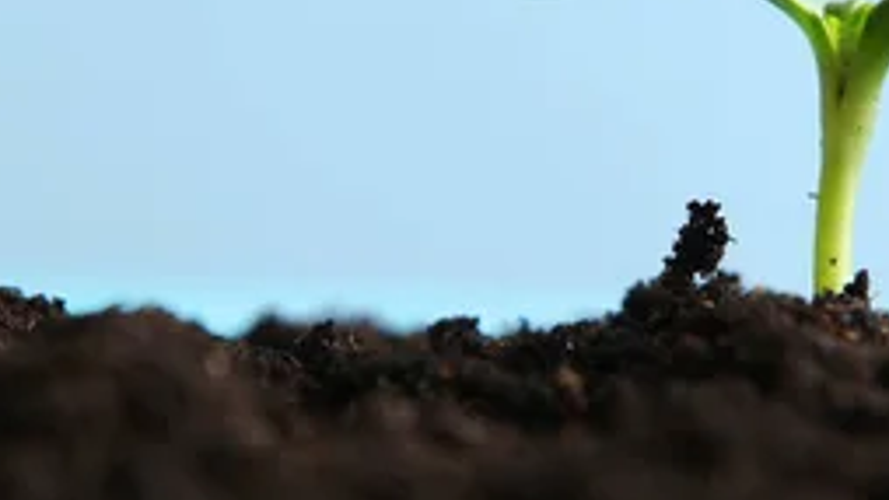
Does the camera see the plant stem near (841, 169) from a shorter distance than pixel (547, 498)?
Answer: no
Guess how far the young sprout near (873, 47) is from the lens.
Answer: Around 28.7 cm.
